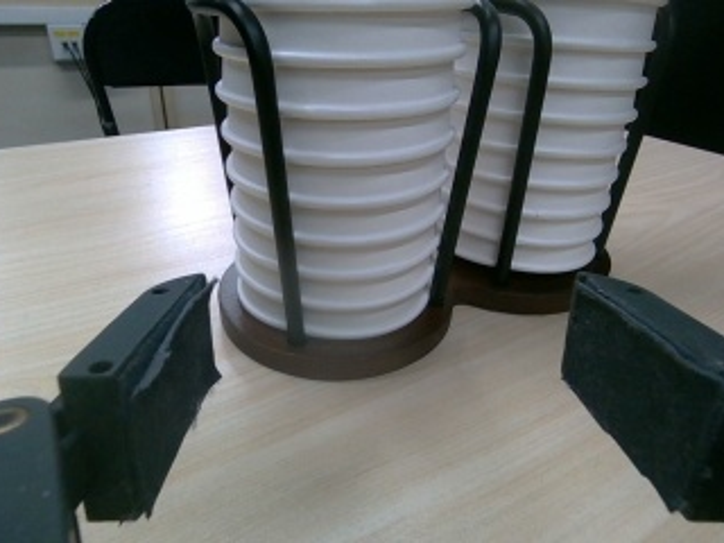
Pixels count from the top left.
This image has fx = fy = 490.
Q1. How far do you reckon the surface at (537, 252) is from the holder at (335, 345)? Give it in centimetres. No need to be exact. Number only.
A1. 10

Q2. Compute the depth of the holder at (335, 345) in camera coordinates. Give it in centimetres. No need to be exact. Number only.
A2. 19

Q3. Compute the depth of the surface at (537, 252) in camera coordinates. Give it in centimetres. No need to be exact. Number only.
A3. 23

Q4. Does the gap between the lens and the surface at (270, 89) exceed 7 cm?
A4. Yes.

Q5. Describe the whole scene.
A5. Two stacks of white cups sit in a black-rod holder with a dark brown base on a light wood-grain table. Two dark gripper jaws are open in the foreground. Behind the table are a black chair and a pale wall with an outlet.

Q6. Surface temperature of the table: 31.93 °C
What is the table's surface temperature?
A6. 31.93 °C

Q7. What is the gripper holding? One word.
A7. Nothing

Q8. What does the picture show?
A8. Two stacks of white cups stand in a holder with black rods and a dark brown base on a light wooden table, with gripper jaws in front.

